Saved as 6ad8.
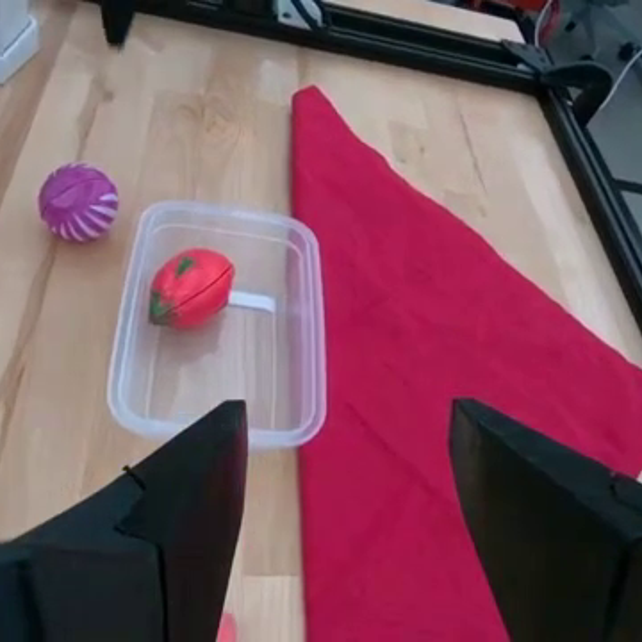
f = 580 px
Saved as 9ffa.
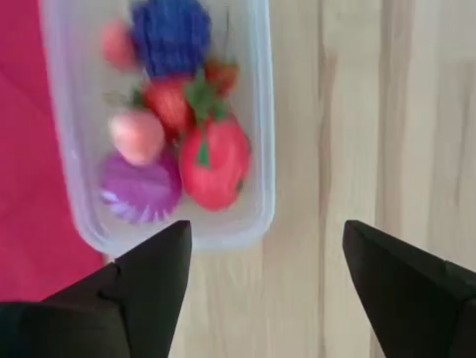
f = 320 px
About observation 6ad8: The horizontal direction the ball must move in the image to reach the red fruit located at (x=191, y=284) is right.
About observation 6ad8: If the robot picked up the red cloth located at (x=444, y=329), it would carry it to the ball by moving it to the left in the frame.
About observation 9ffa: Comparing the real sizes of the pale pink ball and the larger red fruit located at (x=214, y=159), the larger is the larger red fruit.
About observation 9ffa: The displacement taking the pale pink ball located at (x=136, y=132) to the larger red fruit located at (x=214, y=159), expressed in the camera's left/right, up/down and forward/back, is 4 cm to the right, 1 cm down and 2 cm forward.
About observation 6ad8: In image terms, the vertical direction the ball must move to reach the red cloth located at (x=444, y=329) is down.
